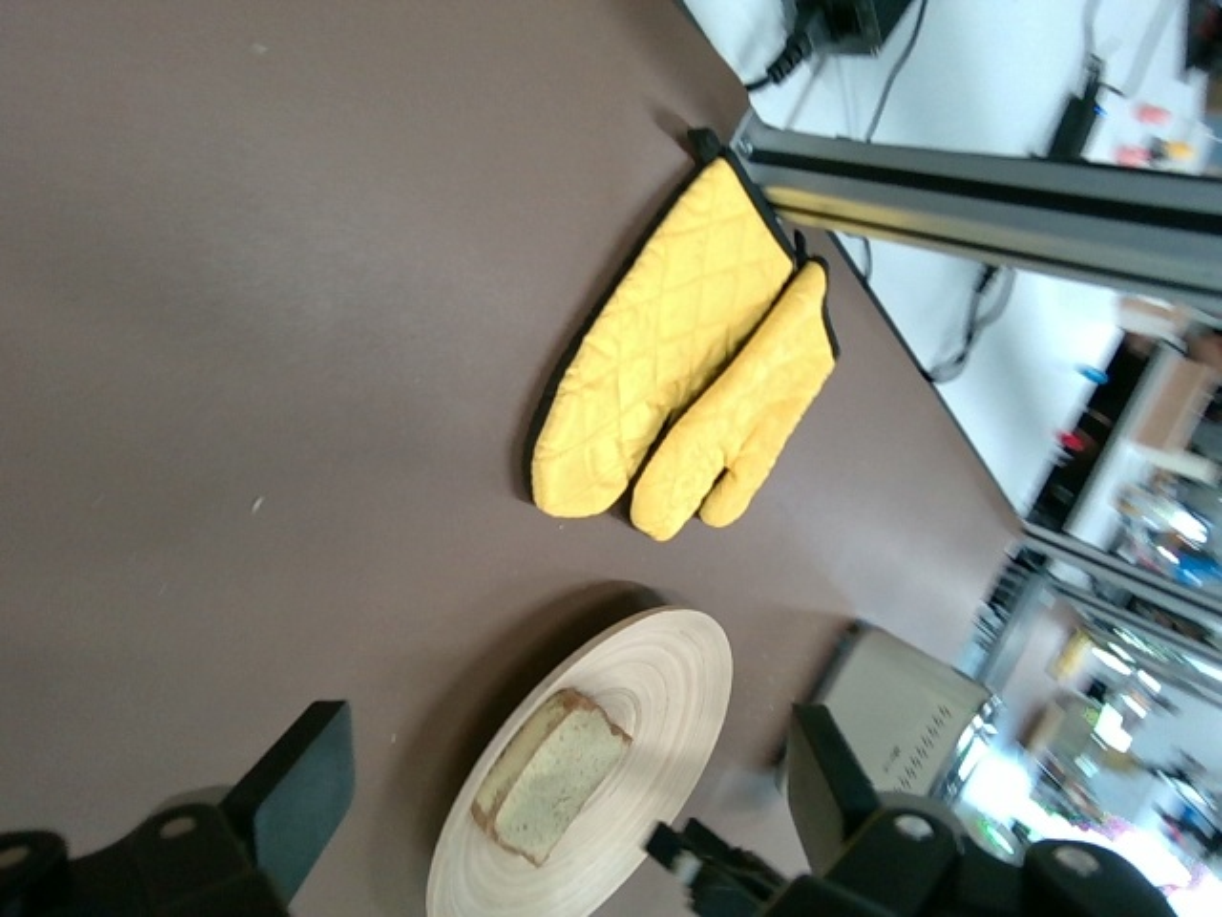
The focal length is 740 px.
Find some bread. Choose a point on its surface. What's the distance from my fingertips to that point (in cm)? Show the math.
Where the fingertips would meet: at (570, 746), depth ≈ 16.4 cm
Bread: at (566, 749), depth ≈ 49.2 cm
Forward = object depth − fingertip depth = 49.2 − 16.4 = 32.8 cm
Right of the fingertips ≈ -2.4 cm
Down from the fingertips ≈ 12.6 cm
Distance = √(forward² + right² + down²) = √(32.8² + (-2.4)² + 12.6²) = 35.2 cm
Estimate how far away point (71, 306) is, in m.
0.251
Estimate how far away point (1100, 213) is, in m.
0.315
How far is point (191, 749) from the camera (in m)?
0.347
